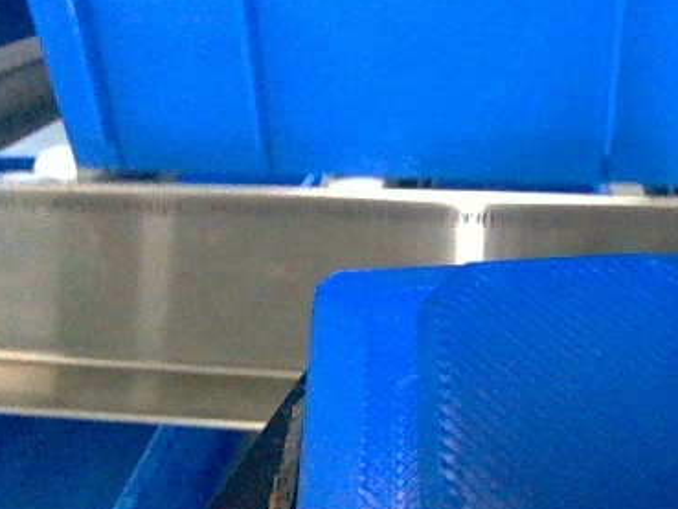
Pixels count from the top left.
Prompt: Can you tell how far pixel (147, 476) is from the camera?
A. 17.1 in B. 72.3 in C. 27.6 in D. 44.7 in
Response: C. 27.6 in

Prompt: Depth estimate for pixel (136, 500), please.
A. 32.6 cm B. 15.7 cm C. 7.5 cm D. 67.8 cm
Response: D. 67.8 cm

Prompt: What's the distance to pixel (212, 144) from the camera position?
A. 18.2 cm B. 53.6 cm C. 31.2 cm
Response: C. 31.2 cm

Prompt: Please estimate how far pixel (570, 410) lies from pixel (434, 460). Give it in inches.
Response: 0.5 in

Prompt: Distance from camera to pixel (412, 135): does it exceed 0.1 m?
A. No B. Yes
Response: B. Yes

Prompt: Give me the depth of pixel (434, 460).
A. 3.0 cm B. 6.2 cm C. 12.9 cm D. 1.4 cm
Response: B. 6.2 cm

